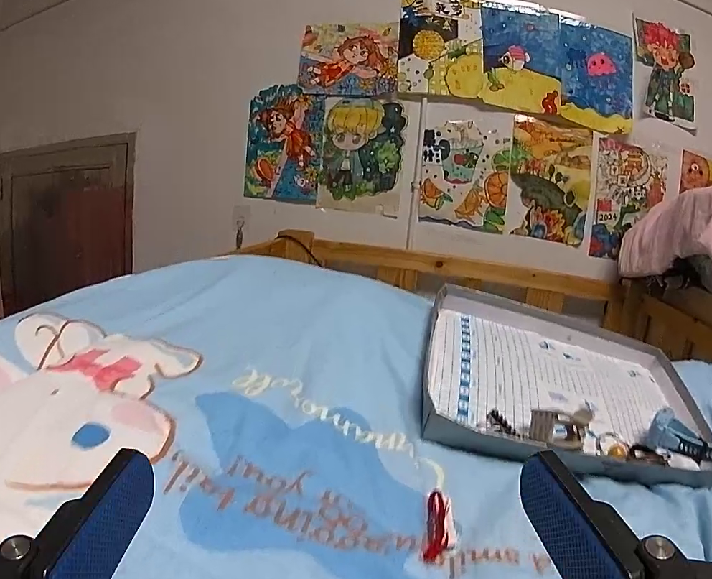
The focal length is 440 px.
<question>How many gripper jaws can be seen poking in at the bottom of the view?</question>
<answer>Two jaws</answer>
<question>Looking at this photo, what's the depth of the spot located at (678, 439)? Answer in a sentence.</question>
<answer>I'd estimate 33.7 cm.</answer>
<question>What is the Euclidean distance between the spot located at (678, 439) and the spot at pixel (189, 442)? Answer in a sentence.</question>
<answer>I'd say 43.9 cm.</answer>
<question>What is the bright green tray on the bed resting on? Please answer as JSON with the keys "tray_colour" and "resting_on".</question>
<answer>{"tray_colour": "grey, not bright green", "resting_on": "a light blue blanket"}</answer>
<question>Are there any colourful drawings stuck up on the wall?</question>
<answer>Yes, a group of colourful drawings is stuck up on the wall above the bed.</answer>
